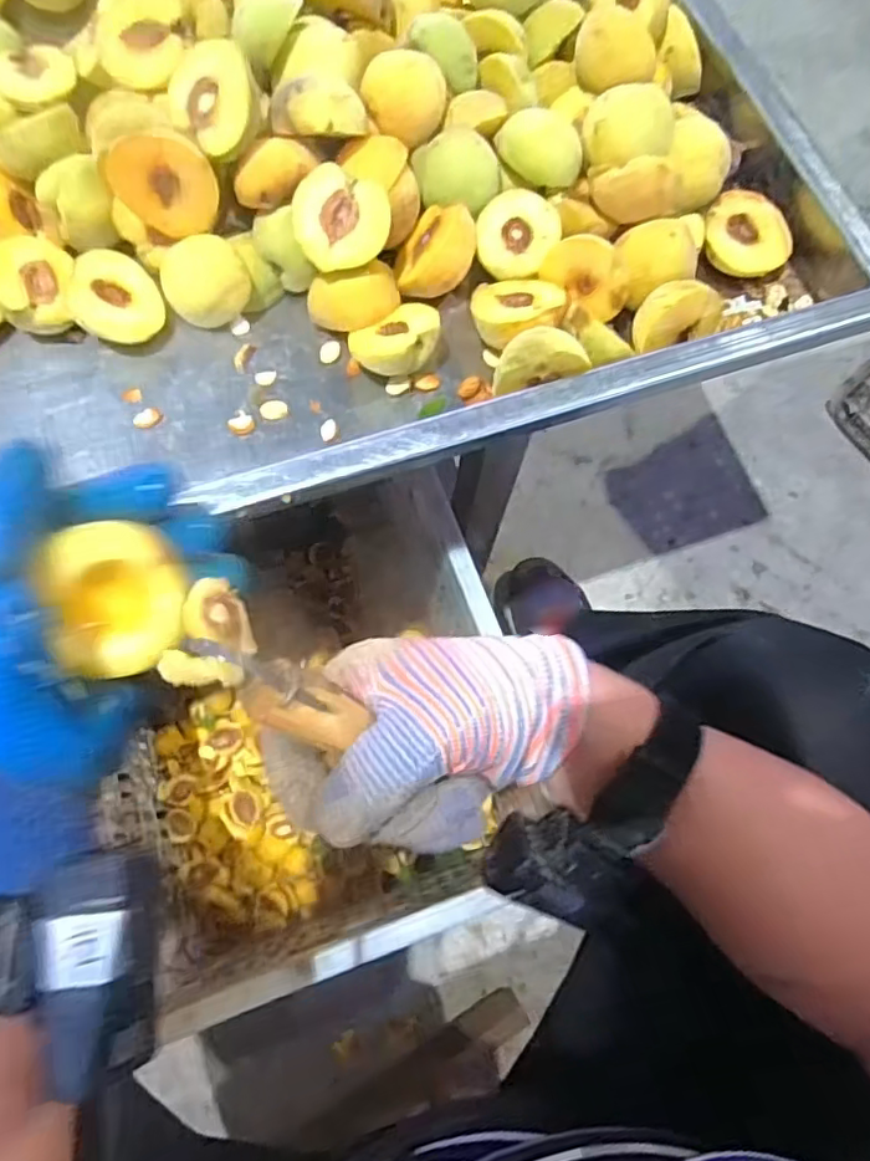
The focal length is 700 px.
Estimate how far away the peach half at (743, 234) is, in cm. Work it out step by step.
Edges: (746, 189), (746, 279)
Actual span ≈ 6.3 cm
Span in the image = 279 - 189 = 90 px
Distance = focal length × actual span / span in the image = 700 × 6.3 / 90 = 49.0 cm
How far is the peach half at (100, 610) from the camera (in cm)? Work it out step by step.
Edges: (109, 520), (109, 680)
Actual span ≈ 6.3 cm
Span in the image = 680 - 520 = 160 px
Distance = focal length × actual span / span in the image = 700 × 6.3 / 160 = 27.6 cm
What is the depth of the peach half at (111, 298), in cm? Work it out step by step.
Edges: (67, 299), (164, 300)
Actual span ≈ 6.2 cm
Span in the image = √((164 - 67)² + (300 - 299)²) = 97 px
Distance = focal length × actual span / span in the image = 700 × 6.2 / 97 = 44.7 cm
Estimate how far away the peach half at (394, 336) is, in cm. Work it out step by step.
Edges: (347, 340), (440, 340)
Actual span ≈ 6.0 cm
Span in the image = 440 - 347 = 93 px
Distance = focal length × actual span / span in the image = 700 × 6.0 / 93 = 45.2 cm
